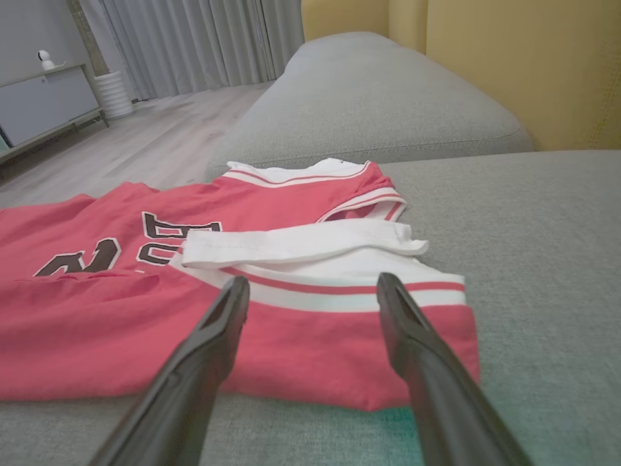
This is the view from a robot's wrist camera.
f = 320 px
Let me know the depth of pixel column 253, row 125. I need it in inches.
Roughly 24.5 in.
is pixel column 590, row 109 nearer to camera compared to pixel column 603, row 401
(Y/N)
N.
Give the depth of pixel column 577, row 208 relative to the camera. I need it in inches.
Roughly 8.8 in.
